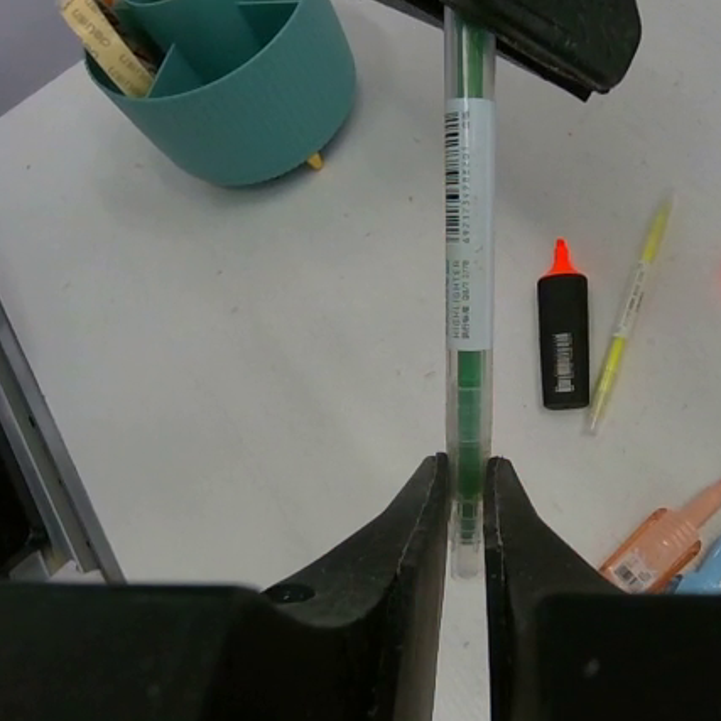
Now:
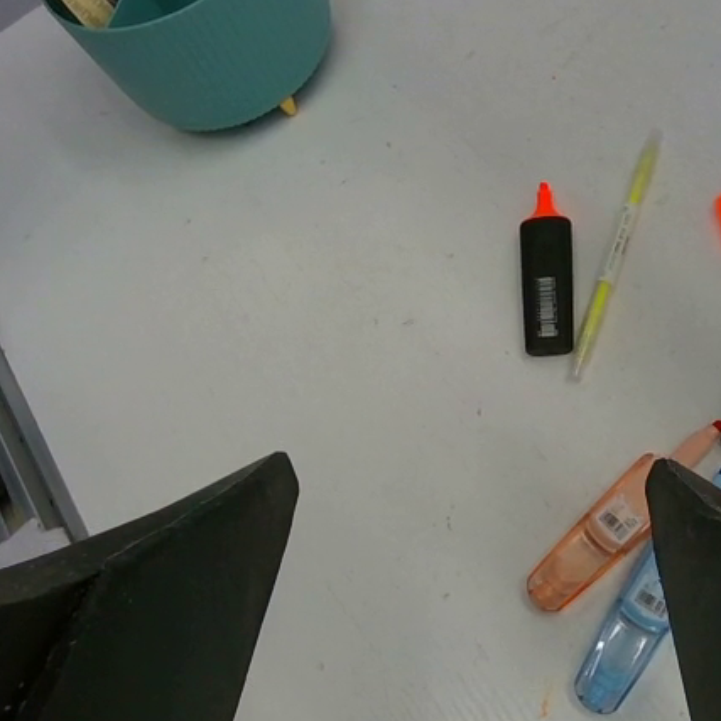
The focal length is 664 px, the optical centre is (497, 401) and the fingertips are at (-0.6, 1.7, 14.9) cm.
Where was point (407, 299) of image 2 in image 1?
[428, 351]
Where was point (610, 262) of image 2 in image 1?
[624, 319]
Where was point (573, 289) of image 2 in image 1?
[589, 344]
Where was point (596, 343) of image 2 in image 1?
[611, 398]
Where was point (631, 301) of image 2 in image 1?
[645, 356]
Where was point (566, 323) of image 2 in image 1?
[582, 378]
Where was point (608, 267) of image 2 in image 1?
[623, 324]
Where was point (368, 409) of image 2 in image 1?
[391, 459]
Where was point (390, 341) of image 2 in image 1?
[412, 393]
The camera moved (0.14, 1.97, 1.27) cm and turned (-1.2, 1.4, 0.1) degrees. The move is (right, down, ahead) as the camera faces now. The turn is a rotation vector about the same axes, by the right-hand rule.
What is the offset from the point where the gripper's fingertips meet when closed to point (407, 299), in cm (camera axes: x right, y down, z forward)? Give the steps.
Same point in image 1: (428, 351)
Lens distortion: small
Without the rotation = (428, 351) rotated by (1.2, -1.4, -0.1) degrees = (411, 337)
Parallax in y = 337 - 299 = 38 px
Pixels from centre = 337 - 401 = -64 px
Depth = (focal length * move down - pixels from centre * move ahead) / parallax = (664 * 1.97 - (-64) * 1.27) / 38 = (1308.08 - (-81.28)) / 38 = 1389.36 / 38 = 36.6 cm
Right of the camera = (x - centre x) * depth / focal length = (407 - 497) * 36.6 / 664 = -5.0 cm
Down from the camera = (y - centre y) * depth / focal length = (299 - 401) * 36.6 / 664 = -5.6 cm
From the fingertips = (right, down, depth) - fingertips = (-5.0, -5.6, 36.6) - (-0.6, 1.7, 14.9) = (-4.4, -7.3, 21.7) cm
Between the fingers? no
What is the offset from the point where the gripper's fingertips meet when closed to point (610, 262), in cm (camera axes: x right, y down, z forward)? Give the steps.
Same point in image 1: (624, 319)
Lens distortion: small
Without the rotation = (624, 319) rotated by (1.2, -1.4, -0.1) degrees = (607, 305)
Parallax in y = 305 - 262 = 43 px
Pixels from centre = 305 - 401 = -96 px
Depth = (focal length * move down - pixels from centre * move ahead) / parallax = (664 * 1.97 - (-96) * 1.27) / 43 = (1308.08 - (-121.92)) / 43 = 1430 / 43 = 33.3 cm
Right of the camera = (x - centre x) * depth / focal length = (610 - 497) * 33.3 / 664 = 5.7 cm
Down from the camera = (y - centre y) * depth / focal length = (262 - 401) * 33.3 / 664 = -7.0 cm
From the fingertips = (right, down, depth) - fingertips = (5.7, -7.0, 33.3) - (-0.6, 1.7, 14.9) = (6.3, -8.7, 18.4) cm
Between the fingers? no
